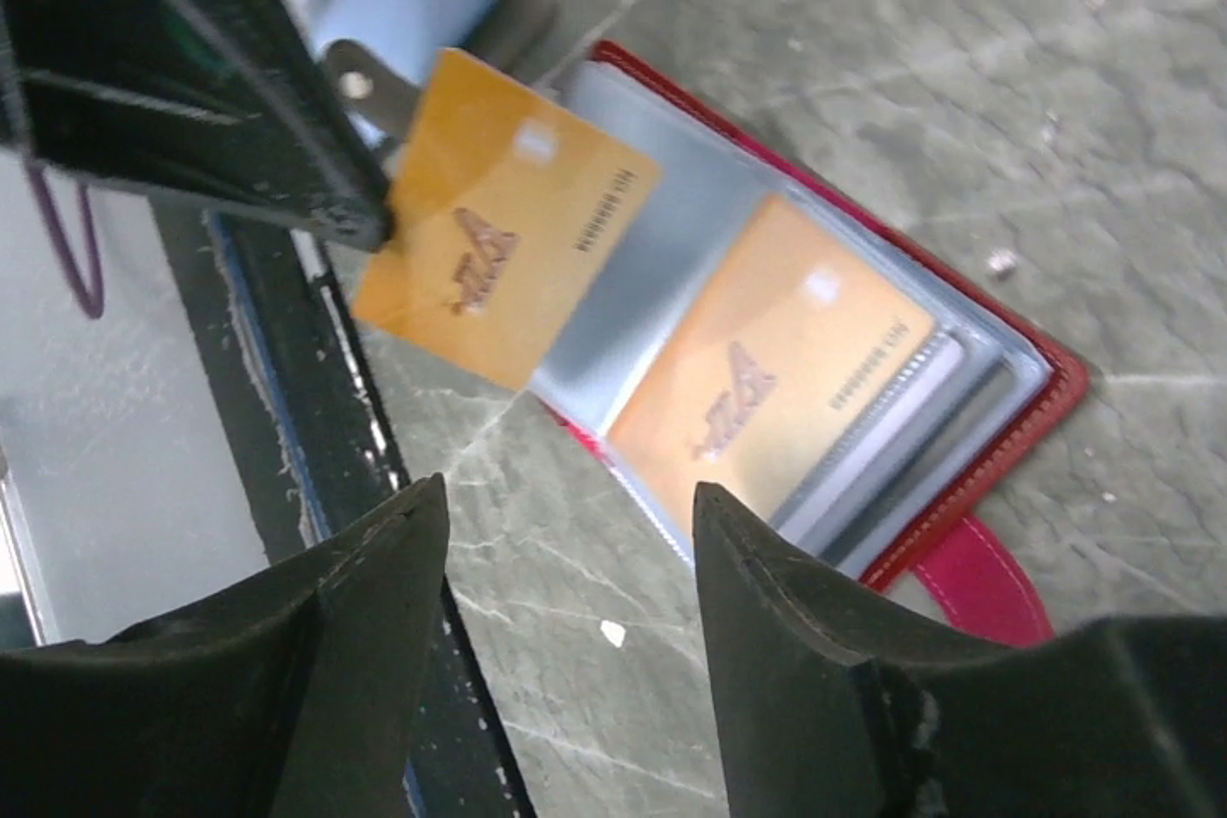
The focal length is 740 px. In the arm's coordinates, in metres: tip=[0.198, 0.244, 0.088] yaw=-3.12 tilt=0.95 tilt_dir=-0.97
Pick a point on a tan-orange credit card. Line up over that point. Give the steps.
Tan-orange credit card: pixel (524, 188)
Spot straight below the gripper: (712, 453)
Error right in the image: about -0.029 m
Error up in the image: about 0.066 m
Image right, in the arm's axes = (cos(yaw), sin(yaw)) = (cos(-3.12), sin(-3.12)) = (-1.000, -0.022)
Image up, in the arm's axes = (-sin(yaw), cos(yaw)) = (0.022, -1.000)
Move = error right * image right + error up * image up = -0.029 * (-1.000, -0.022) + 0.066 * (0.022, -1.000) = (0.030, -0.065) m
Target = tip + move = (0.198, 0.244) + (0.030, -0.065) = (0.228, 0.179) m
Length of the move = sqrt(0.030^2 + (-0.065)^2) = 0.072 m
Lined up already (within 0.02 m)? 0.072 >= 0.02, so no
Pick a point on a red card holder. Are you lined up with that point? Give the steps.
Red card holder: pixel (1065, 391)
Spot straight below the gripper: (712, 453)
Error right in the image: about 0.077 m
Error up in the image: about 0.019 m
Image right, in the arm's axes = (cos(yaw), sin(yaw)) = (cos(-3.12), sin(-3.12)) = (-1.000, -0.022)
Image up, in the arm's axes = (-sin(yaw), cos(yaw)) = (0.022, -1.000)
Move = error right * image right + error up * image up = 0.077 * (-1.000, -0.022) + 0.019 * (0.022, -1.000) = (-0.077, -0.021) m
Target = tip + move = (0.198, 0.244) + (-0.077, -0.021) = (0.121, 0.223) m
Length of the move = sqrt((-0.077)^2 + (-0.021)^2) = 0.080 m
Lined up (within 0.02 m)? 0.080 >= 0.02, so no
